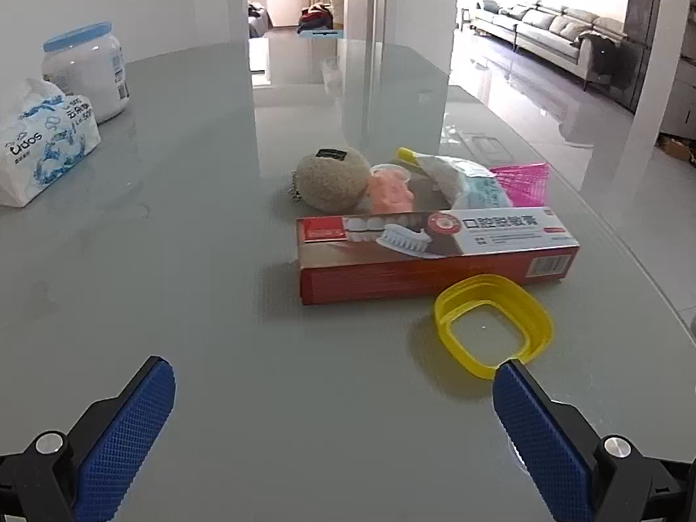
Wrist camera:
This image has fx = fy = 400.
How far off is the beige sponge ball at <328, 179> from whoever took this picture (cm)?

Looks like 32.7 centimeters.

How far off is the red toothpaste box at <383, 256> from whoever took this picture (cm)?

Looks like 25.3 centimeters.

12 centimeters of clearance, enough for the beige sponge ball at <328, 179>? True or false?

true

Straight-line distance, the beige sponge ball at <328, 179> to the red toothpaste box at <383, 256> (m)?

About 0.103 meters, straight-line.

